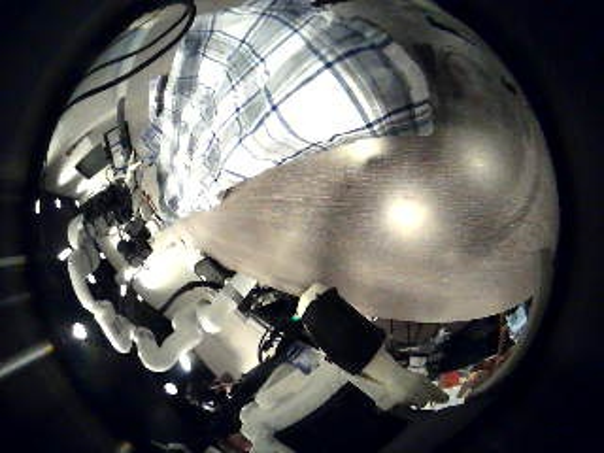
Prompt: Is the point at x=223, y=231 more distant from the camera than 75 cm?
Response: No

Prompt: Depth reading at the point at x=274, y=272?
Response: 29.6 cm

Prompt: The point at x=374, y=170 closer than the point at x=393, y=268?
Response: Yes

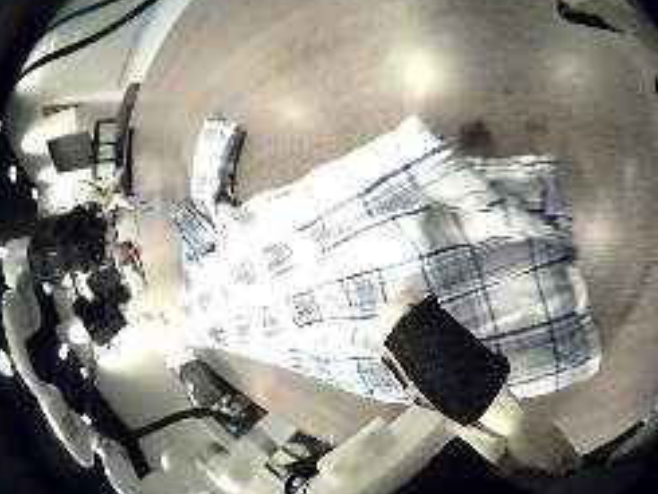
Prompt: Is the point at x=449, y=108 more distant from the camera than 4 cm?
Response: Yes

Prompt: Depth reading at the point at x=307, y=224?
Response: 14.2 cm

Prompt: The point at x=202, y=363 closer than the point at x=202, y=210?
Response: No

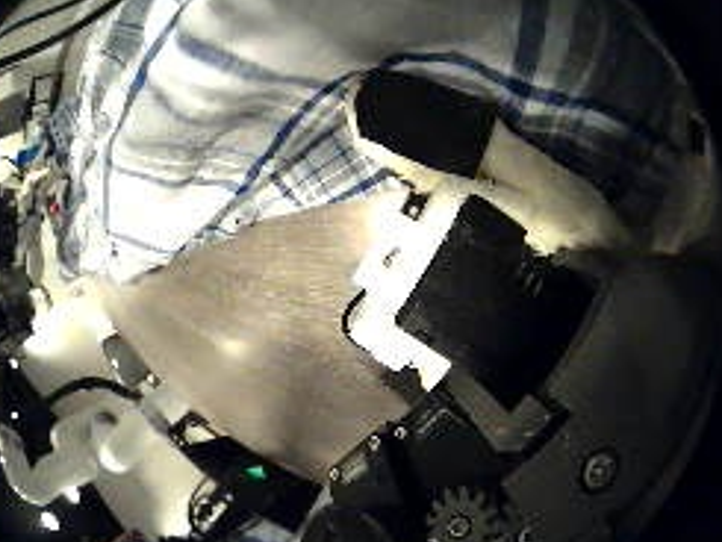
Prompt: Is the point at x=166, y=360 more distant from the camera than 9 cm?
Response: Yes

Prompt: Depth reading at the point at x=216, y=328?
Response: 12.1 cm

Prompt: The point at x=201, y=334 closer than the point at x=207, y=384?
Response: Yes

